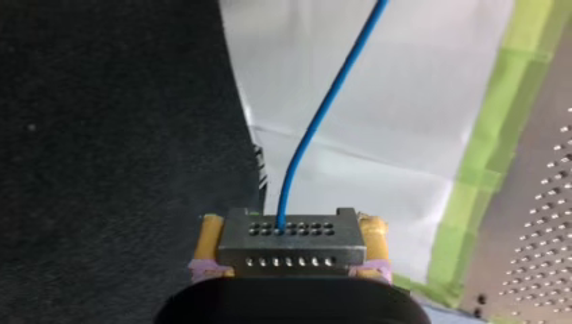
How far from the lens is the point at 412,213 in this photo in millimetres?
508

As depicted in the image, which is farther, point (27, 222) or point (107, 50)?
point (107, 50)

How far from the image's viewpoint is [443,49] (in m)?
0.38

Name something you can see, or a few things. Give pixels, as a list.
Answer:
- blue cable (324, 110)
- grey connector (293, 243)

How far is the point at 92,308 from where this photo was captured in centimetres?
41.7

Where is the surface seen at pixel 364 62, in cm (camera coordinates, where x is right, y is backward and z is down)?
(8.1, -42.8, -11.6)

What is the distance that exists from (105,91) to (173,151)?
0.339ft

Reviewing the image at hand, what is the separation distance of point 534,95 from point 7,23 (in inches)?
18.38

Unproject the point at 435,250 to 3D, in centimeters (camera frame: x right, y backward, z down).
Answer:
(18.9, -52.3, 9.9)

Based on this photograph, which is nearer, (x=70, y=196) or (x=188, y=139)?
(x=70, y=196)

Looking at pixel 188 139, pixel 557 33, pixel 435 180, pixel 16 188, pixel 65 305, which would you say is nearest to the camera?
pixel 557 33

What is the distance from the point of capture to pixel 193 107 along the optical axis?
1.713 ft

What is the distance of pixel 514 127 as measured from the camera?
38.5cm

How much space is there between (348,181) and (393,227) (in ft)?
0.28

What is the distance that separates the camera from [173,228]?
472 mm

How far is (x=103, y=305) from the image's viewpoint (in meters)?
0.42

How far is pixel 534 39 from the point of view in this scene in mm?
335

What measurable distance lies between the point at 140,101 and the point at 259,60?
0.492ft
